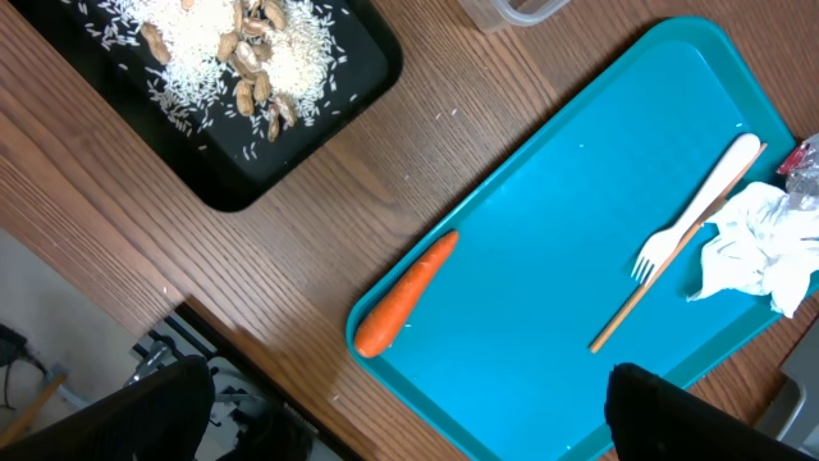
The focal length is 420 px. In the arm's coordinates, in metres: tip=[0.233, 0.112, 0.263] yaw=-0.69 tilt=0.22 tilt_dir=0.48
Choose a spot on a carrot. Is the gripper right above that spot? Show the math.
Carrot: at (379, 328)
Where the gripper would land: (383, 191)
Offset right in the image ≈ -0.004 m
Offset up in the image ≈ -0.115 m
Image right, in the arm's axes = (cos(yaw), sin(yaw)) = (cos(-0.69), sin(-0.69)) = (0.771, -0.637)
Image up, in the arm's axes = (-sin(yaw), cos(yaw)) = (0.637, 0.771)
Move = offset right * image right + offset up * image up = -0.004 * (0.771, -0.637) + (-0.115) * (0.637, 0.771) = (-0.076, -0.086) m
Goal = tip + move = (0.233, 0.112) + (-0.076, -0.086) = (0.157, 0.026) m
Distance to move = sqrt((-0.076)^2 + (-0.086)^2) = 0.115 m
Lined up (within 0.02 m)? 0.115 >= 0.02, so no
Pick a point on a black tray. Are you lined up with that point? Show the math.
Black tray: at (225, 178)
Where the gripper would land: (383, 191)
Offset right in the image ≈ -0.130 m
Offset up in the image ≈ 0.011 m
Image right, in the arm's axes = (cos(yaw), sin(yaw)) = (cos(-0.69), sin(-0.69)) = (0.771, -0.637)
Image up, in the arm's axes = (-sin(yaw), cos(yaw)) = (0.637, 0.771)
Move = offset right * image right + offset up * image up = -0.130 * (0.771, -0.637) + 0.011 * (0.637, 0.771) = (-0.093, 0.091) m
Goal = tip + move = (0.233, 0.112) + (-0.093, 0.091) = (0.140, 0.203) m
Distance to move = sqrt((-0.093)^2 + 0.091^2) = 0.130 m
Lined up (within 0.02 m)? 0.130 >= 0.02, so no
